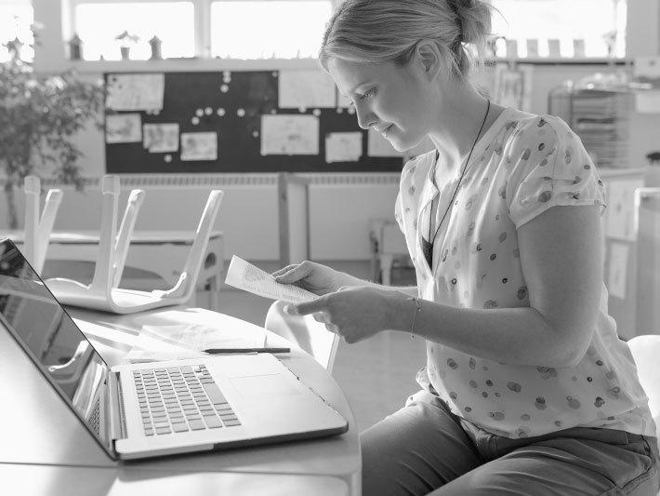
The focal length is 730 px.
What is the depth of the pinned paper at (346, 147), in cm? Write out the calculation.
Edge pixels: (325, 147), (362, 147)
Physical span ≈ 26.0 cm
Span in the image = 362 − 325 = 37 px
Distance from the camera = focal length × physical span ÷ span in the image = 730 × 26.0 ÷ 37 = 513.0 cm
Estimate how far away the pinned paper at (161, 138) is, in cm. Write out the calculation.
Edge pixels: (142, 138), (179, 138)
Physical span ≈ 25.2 cm
Span in the image = 179 − 142 = 37 px
Distance from the camera = focal length × physical span ÷ span in the image = 730 × 25.2 ÷ 37 = 497.2 cm
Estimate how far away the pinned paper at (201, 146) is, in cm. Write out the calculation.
Edge pixels: (180, 146), (217, 146)
Physical span ≈ 25.6 cm
Span in the image = 217 − 180 = 37 px
Distance from the camera = focal length × physical span ÷ span in the image = 730 × 25.6 ÷ 37 = 505.1 cm
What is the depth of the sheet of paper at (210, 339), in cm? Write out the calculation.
Edge pixels: (140, 332), (265, 343)
Physical span ≈ 19.3 cm
Span in the image = √((265 − 140)² + (343 − 332)²) = 125 px
Distance from the camera = focal length × physical span ÷ span in the image = 730 × 19.3 ÷ 125 = 112.7 cm
